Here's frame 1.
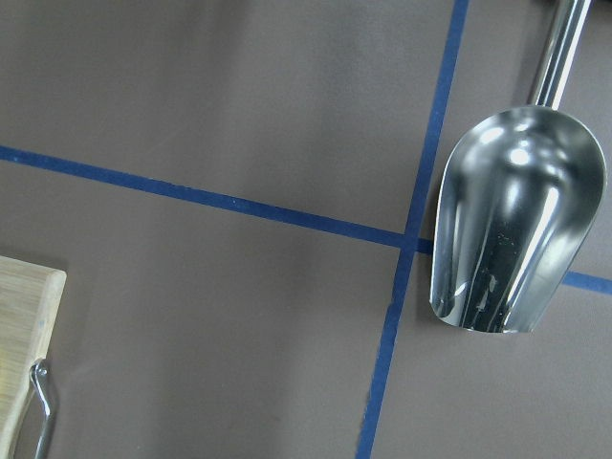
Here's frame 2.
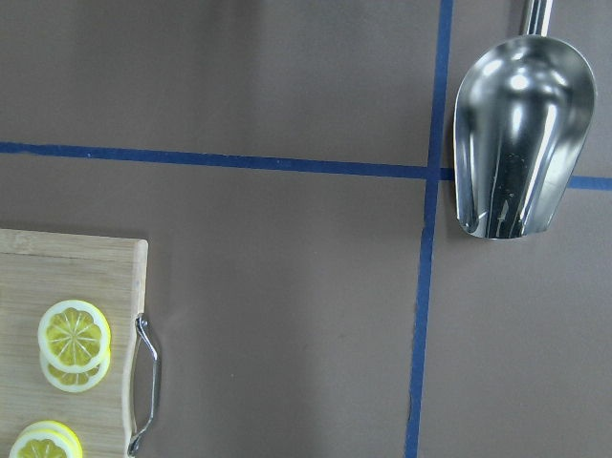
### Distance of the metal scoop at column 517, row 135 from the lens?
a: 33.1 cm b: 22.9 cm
a

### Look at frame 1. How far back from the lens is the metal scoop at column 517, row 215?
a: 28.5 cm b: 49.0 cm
a

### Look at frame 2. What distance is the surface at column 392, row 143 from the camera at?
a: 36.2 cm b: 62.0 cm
a

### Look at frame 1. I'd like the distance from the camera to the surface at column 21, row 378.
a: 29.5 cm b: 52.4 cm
a

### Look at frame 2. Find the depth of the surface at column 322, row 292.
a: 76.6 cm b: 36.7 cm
b

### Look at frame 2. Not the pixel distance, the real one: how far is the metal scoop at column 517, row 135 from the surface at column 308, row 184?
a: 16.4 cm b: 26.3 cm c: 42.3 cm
a

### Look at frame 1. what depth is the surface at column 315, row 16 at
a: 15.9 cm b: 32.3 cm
b

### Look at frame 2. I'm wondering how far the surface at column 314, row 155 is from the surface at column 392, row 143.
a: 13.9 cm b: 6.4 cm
b

